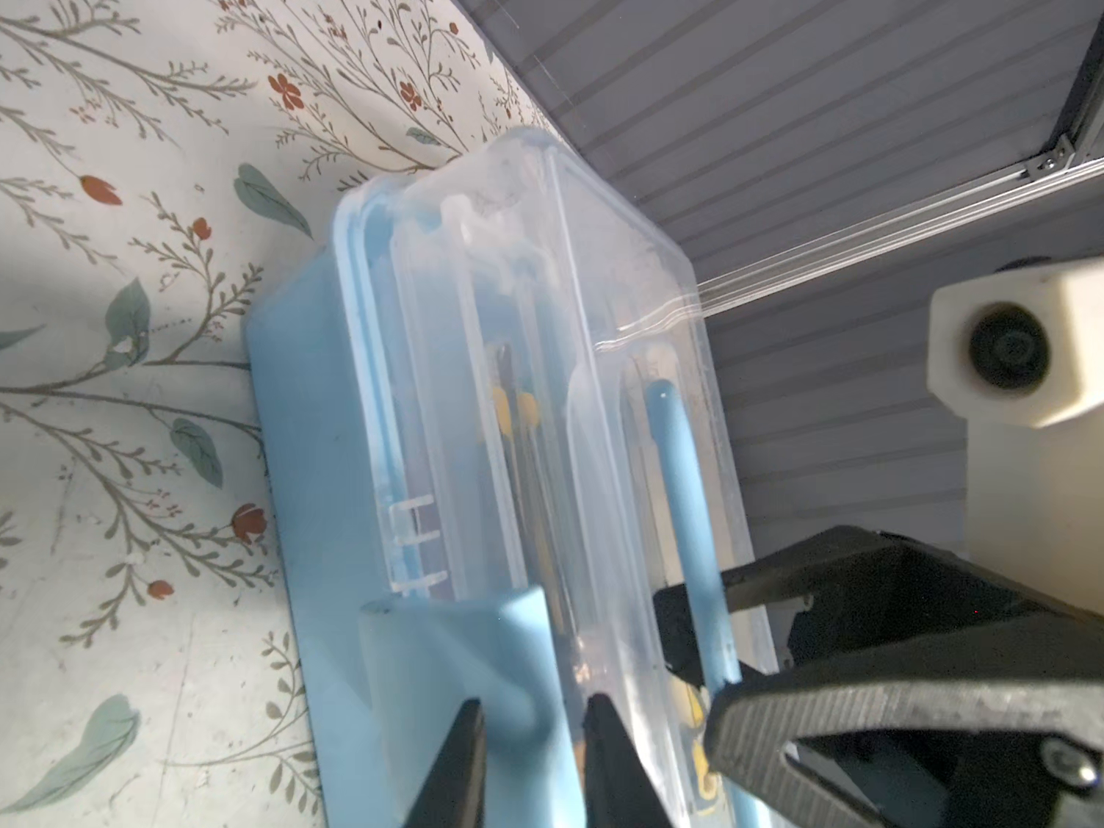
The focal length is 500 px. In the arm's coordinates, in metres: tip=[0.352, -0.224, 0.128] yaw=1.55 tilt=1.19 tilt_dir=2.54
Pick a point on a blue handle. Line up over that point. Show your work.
Blue handle: pixel (673, 436)
Spot straight below the gripper: (530, 728)
Error right in the image ≈ 0.020 m
Error up in the image ≈ 0.057 m
Image right, in the arm's axes = (cos(yaw), sin(yaw)) = (cos(1.55), sin(1.55)) = (0.021, 1.000)
Image up, in the arm's axes = (-sin(yaw), cos(yaw)) = (-1.000, 0.021)
Move = error right * image right + error up * image up = 0.020 * (0.021, 1.000) + 0.057 * (-1.000, 0.021) = (-0.057, 0.021) m
New position = tip + move = (0.352, -0.224) + (-0.057, 0.021) = (0.295, -0.203) m
Distance to move = sqrt((-0.057)^2 + 0.021^2) = 0.061 m
Lined up before moving (within 0.02 m)? 0.061 >= 0.02, so no
